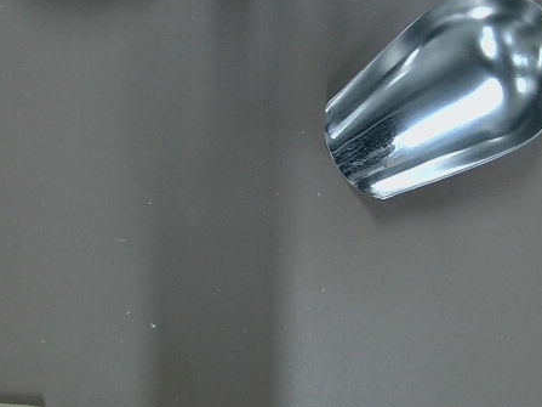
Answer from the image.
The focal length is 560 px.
distance from the spot at pixel x=15, y=230 to the polished steel scoop at x=454, y=94 is roughly 30.9cm
The range from the camera to the spot at pixel x=142, y=320 is 38.8cm.
From where the picture was taken, the polished steel scoop at x=454, y=94 is about 33.3cm away.
Seen from the camera, the spot at pixel x=462, y=40 lies at a depth of 33.0cm.
Judging by eye, the spot at pixel x=233, y=312 is 38.0cm from the camera.
The spot at pixel x=517, y=406 and the spot at pixel x=167, y=197 sit about 26.6cm from each other.
The z-distance from the camera to the spot at pixel x=517, y=406 is 35.6cm.
